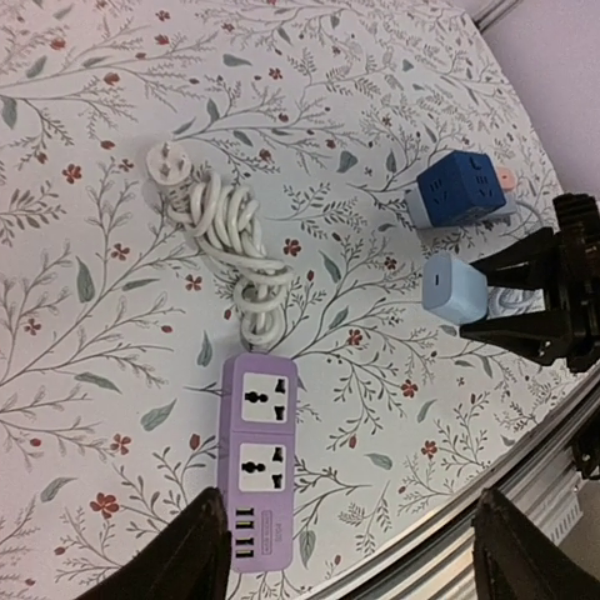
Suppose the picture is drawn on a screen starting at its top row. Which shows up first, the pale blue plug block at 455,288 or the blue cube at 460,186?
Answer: the blue cube
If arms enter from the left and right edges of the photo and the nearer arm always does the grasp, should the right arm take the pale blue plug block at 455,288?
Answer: yes
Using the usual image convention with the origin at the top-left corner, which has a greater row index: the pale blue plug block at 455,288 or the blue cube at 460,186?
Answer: the pale blue plug block
